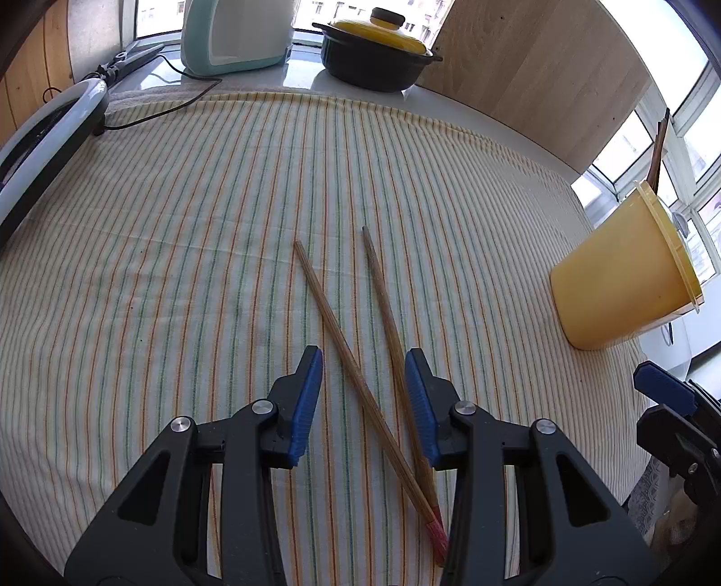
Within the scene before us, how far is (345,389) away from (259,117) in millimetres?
237

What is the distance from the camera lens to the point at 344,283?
0.524 ft

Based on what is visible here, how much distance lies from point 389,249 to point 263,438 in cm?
14.1

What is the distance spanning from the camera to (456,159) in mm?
275

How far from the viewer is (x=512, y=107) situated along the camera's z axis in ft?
1.370

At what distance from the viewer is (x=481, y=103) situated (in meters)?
0.419

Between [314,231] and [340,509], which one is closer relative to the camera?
[340,509]

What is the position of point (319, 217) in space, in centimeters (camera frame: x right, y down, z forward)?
(-2.7, -4.3, 17.6)

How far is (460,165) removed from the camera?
0.271 metres

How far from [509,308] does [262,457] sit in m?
0.197

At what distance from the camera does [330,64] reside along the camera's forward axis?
0.294 m

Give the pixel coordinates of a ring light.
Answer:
[41,135]

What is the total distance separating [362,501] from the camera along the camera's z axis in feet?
0.347

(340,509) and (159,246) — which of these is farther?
(159,246)

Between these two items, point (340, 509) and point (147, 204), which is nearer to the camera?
point (340, 509)

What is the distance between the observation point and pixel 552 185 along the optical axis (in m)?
0.358

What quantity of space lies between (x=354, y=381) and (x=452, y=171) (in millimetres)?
229

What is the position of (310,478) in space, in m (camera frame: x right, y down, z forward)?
(-0.024, 0.091, 0.106)
